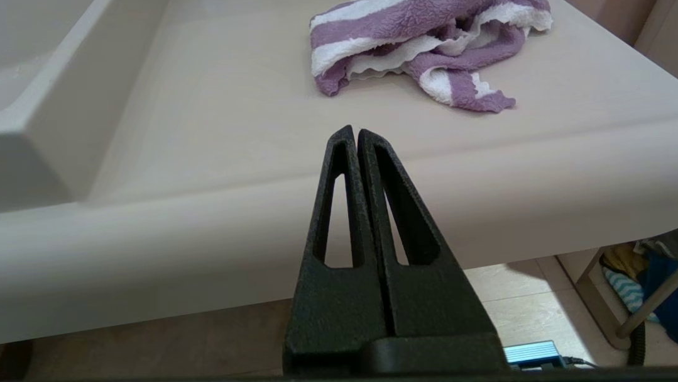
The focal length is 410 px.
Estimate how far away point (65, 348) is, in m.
0.953
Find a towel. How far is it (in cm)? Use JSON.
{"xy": [428, 17], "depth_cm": 26.3}
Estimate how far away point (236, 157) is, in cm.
24.3
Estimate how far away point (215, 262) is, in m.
0.215
